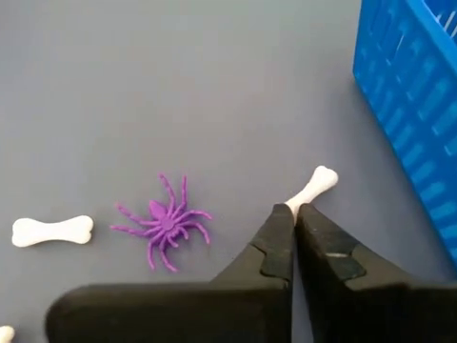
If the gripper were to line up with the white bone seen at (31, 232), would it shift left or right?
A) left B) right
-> A
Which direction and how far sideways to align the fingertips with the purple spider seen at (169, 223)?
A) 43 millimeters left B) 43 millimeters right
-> A
